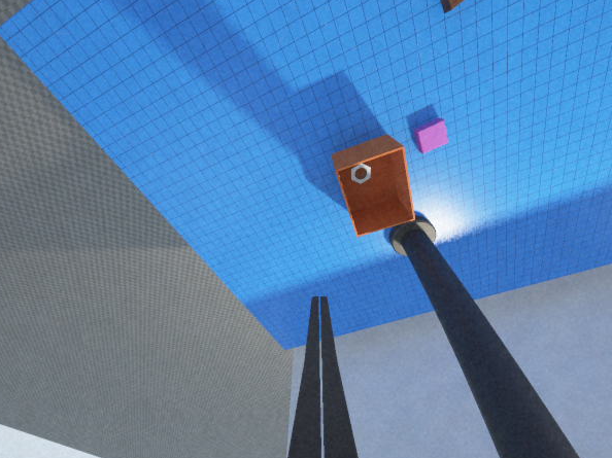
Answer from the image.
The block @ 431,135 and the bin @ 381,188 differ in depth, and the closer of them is the block.
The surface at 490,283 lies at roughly 55.3 cm from the camera.
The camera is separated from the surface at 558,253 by 49.9 cm.
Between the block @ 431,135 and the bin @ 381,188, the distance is 11.4 cm.
